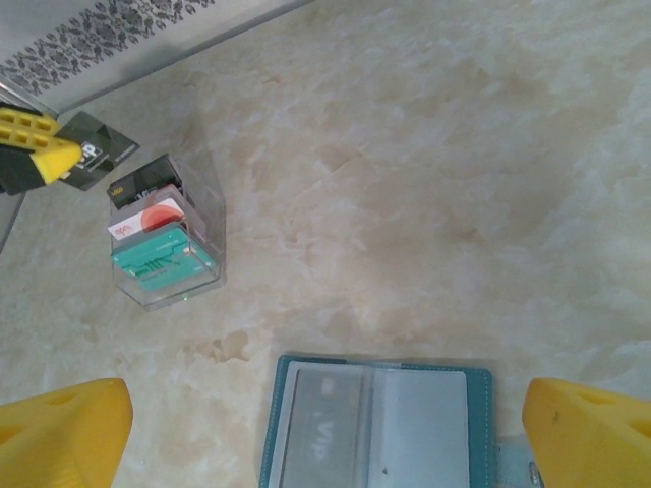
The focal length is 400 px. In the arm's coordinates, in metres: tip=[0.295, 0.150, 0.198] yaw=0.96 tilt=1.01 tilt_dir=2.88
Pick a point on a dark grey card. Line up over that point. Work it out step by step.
Dark grey card: at (97, 153)
Going straight down, the gripper lands at: (471, 426)
Gap right in the image ≈ -0.253 m
Gap up in the image ≈ 0.217 m
Image right, in the arm's axes = (cos(yaw), sin(yaw)) = (cos(0.96), sin(0.96)) = (0.574, 0.819)
Image up, in the arm's axes = (-sin(yaw), cos(yaw)) = (-0.819, 0.574)
Move = gap right × image right + gap up × image up = -0.253 × (0.574, 0.819) + 0.217 × (-0.819, 0.574) = (-0.323, -0.083) m
New position = tip + move = (0.295, 0.150) + (-0.323, -0.083) = (-0.028, 0.067) m
Distance to move = √((-0.323)² + (-0.083)²) = 0.333 m
Lined up to begin with (within 0.02 m)? 0.333 ≥ 0.02, so no
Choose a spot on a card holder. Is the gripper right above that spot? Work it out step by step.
Card holder: at (422, 417)
Going straight down, the gripper lands at: (471, 426)
Gap right in the image ≈ -0.028 m
Gap up in the image ≈ 0.007 m
Image right, in the arm's axes = (cos(yaw), sin(yaw)) = (cos(0.96), sin(0.96)) = (0.574, 0.819)
Image up, in the arm's axes = (-sin(yaw), cos(yaw)) = (-0.819, 0.574)
Move = gap right × image right + gap up × image up = -0.028 × (0.574, 0.819) + 0.007 × (-0.819, 0.574) = (-0.022, -0.019) m
New position = tip + move = (0.295, 0.150) + (-0.022, -0.019) = (0.273, 0.131) m
Distance to move = √((-0.022)² + (-0.019)²) = 0.029 m
Lined up (within 0.02 m)? 0.029 ≥ 0.02, so no
